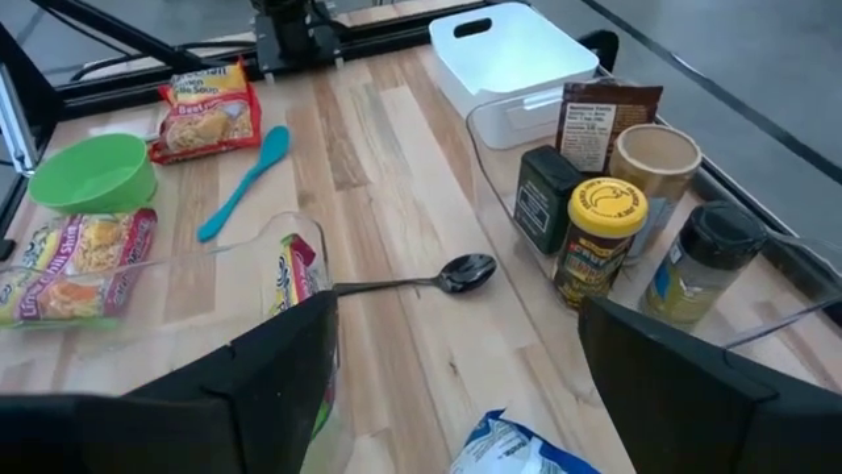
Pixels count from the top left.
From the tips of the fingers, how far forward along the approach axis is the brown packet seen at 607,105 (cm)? 28.4 cm.
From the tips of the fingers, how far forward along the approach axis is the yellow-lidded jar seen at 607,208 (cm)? 17.7 cm.
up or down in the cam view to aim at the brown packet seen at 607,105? That's a move up.
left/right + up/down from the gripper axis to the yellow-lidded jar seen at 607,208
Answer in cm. Shift 11.3 cm to the right and 2.6 cm down.
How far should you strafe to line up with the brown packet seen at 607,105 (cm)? It's 14.8 cm to the right.
